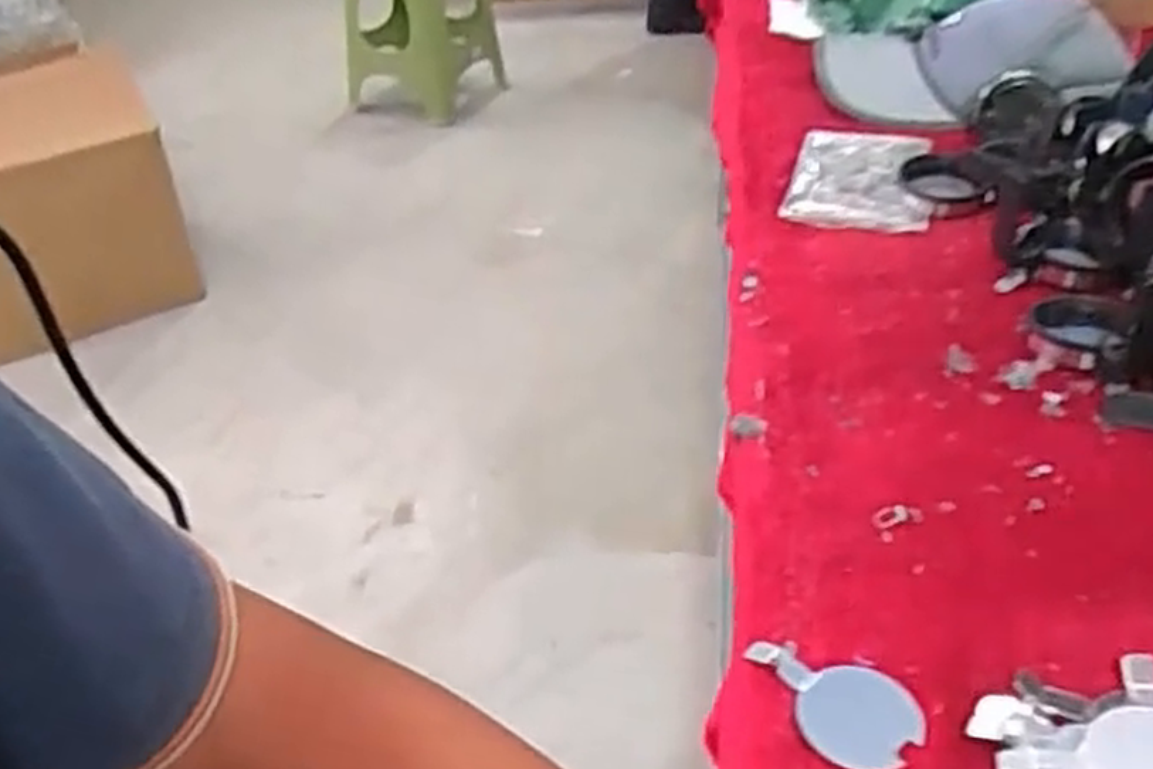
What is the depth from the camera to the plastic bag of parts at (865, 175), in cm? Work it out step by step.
Edges: (782, 198), (935, 210)
True span across the view ≈ 12.4 cm
Span in pixels = √((935 - 782)² + (210 - 198)²) = 153 px
Focal length ≈ 1130 px
Distance from the camera = focal length · true span / span in pixels = 1130 · 12.4 / 153 = 91.6 cm
